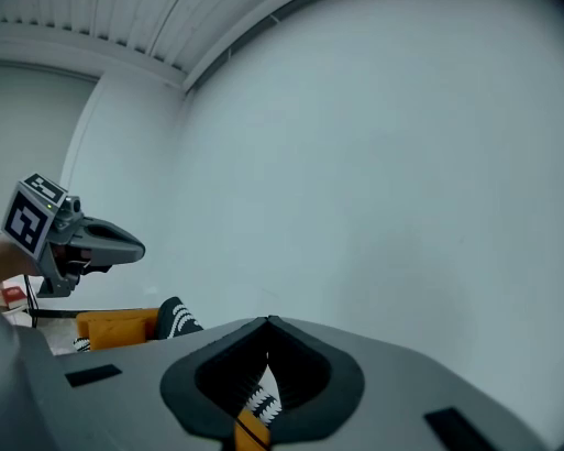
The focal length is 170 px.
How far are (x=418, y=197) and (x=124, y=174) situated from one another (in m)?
2.013

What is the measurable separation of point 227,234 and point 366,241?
0.517 metres

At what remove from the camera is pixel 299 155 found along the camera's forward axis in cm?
49.1

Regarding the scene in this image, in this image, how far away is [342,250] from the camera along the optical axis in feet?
1.230

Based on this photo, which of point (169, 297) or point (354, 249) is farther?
point (169, 297)

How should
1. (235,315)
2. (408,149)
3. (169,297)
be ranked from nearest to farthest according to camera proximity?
(408,149) < (235,315) < (169,297)

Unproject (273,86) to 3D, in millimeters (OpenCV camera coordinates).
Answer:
(-28, -634, 635)

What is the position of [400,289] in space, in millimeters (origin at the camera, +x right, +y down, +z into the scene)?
(241, 125, 284)

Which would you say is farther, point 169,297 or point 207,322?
point 169,297

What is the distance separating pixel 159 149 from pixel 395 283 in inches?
81.41

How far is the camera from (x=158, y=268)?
1.163 m

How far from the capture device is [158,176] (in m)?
1.416

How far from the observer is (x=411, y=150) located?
0.303 m

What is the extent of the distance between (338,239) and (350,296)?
13.5cm

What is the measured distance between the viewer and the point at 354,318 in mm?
328

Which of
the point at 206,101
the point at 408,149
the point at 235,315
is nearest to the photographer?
the point at 408,149

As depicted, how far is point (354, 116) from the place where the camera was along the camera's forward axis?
39.3 centimetres

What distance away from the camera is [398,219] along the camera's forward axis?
1.017 feet

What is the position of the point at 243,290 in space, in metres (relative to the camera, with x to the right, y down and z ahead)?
(-0.136, 0.235, 0.554)

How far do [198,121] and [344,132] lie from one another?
49.25 inches

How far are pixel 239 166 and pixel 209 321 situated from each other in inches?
28.36

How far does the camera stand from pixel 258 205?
1.868 ft

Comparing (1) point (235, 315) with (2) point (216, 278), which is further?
(2) point (216, 278)
